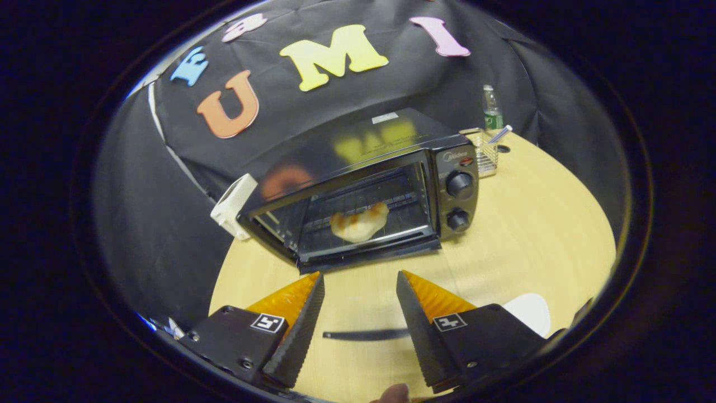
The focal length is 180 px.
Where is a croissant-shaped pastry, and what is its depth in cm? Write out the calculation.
Position in the image: (358, 220)
Edges: (332, 231), (386, 218)
Size in the image = √((386 − 332)² + (231 − 218)²) = 56 px
Real size ≈ 10.4 cm
Distance = focal length × real size / size in the image = 180 × 10.4 / 56 = 33.4 cm
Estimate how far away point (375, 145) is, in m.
0.21
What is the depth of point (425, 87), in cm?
49.6
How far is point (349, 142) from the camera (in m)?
0.26
